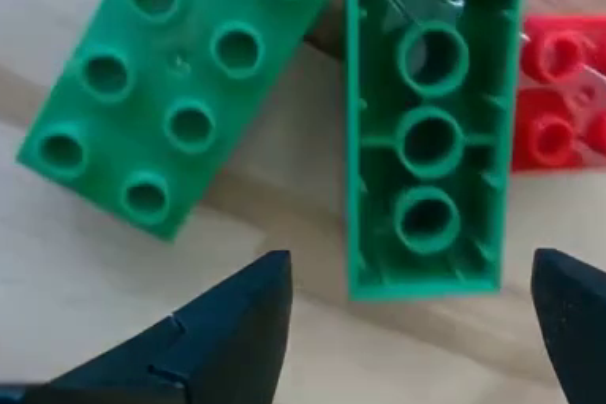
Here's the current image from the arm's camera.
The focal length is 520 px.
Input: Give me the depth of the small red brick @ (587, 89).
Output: 10.3 cm
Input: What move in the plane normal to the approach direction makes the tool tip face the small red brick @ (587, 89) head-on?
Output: Right by 3.1 cm and up by 3.8 cm
